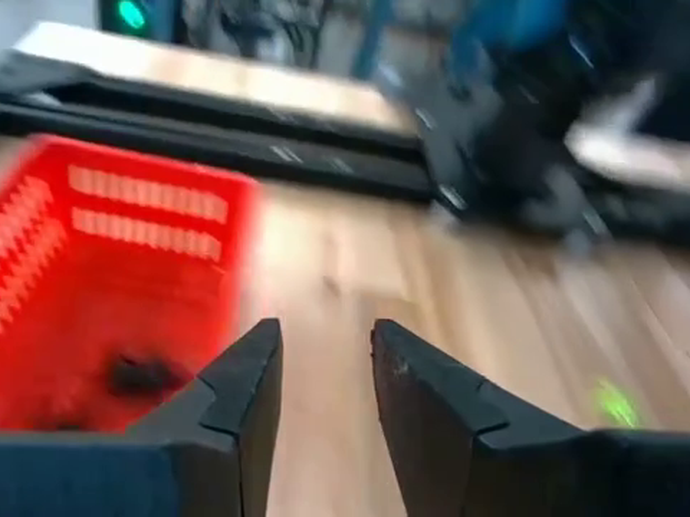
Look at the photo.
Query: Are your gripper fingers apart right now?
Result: Yes, there is a gap between my two fingers.
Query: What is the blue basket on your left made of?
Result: The basket is red, and looks plastic.
Query: How long is a straight line from the fingertips to the point near (137,376)? Round it.
Result: around 12 cm
Query: How far must the fingertips go to be at the red basket near (42,273)? Round it.
Result: around 18 cm
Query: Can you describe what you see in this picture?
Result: My two dark gripper fingers are open above a light wooden surface, with a red plastic basket on the left, black bars behind it and blurry dark equipment at the upper right.
